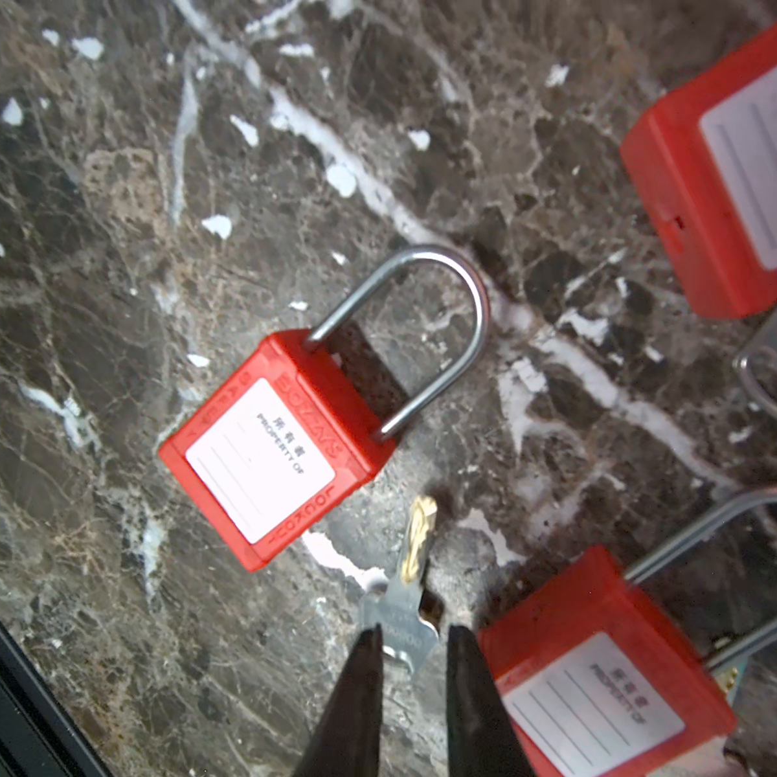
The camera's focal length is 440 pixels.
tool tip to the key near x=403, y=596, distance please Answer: 31 millimetres
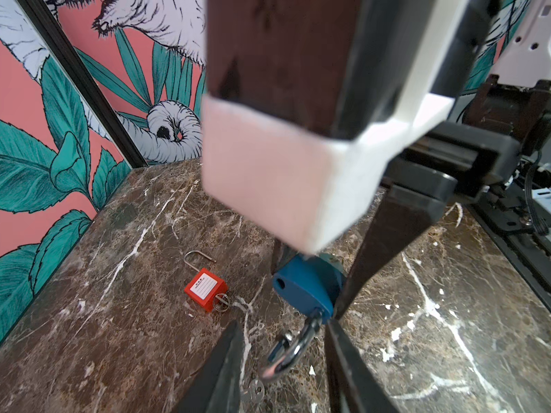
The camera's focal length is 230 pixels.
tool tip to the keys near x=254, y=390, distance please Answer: 203 millimetres
